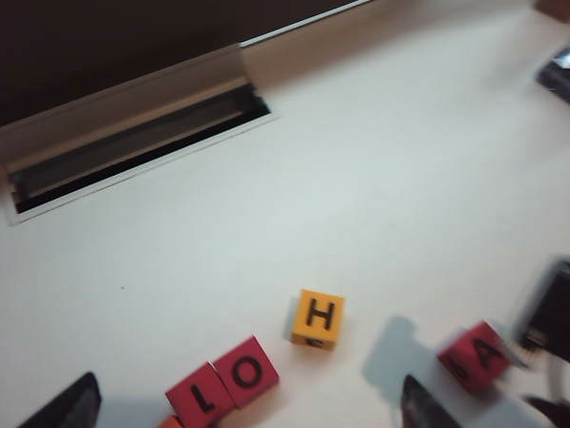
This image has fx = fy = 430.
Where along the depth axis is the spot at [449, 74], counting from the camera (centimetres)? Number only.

70.3

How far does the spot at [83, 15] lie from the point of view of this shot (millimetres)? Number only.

541

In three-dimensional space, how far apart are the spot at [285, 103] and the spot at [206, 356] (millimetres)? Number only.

392

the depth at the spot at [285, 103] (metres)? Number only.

0.679

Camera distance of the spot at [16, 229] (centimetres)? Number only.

58.1

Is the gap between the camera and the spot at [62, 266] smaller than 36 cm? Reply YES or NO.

NO

